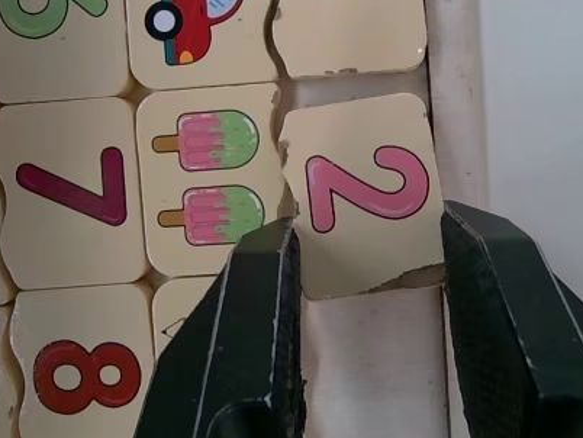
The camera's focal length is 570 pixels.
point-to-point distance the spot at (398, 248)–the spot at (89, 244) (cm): 6
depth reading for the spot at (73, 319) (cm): 11
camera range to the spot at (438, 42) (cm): 11
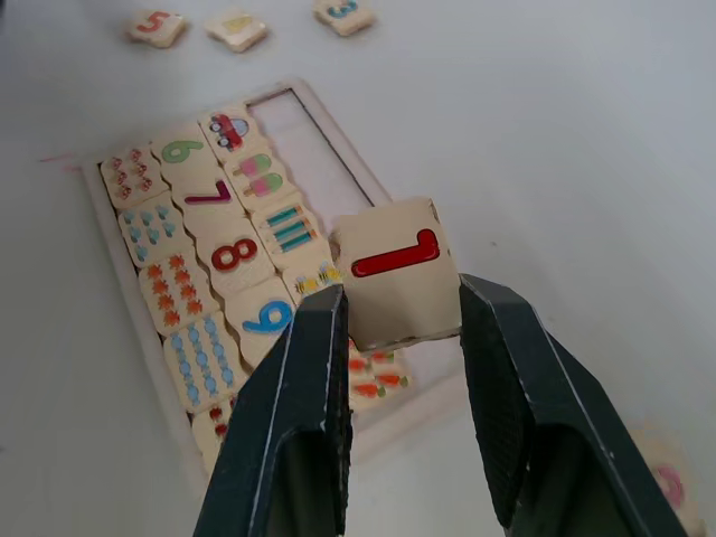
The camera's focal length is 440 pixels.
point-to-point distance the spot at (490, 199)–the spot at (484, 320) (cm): 15
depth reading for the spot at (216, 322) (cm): 19
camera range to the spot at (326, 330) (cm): 8
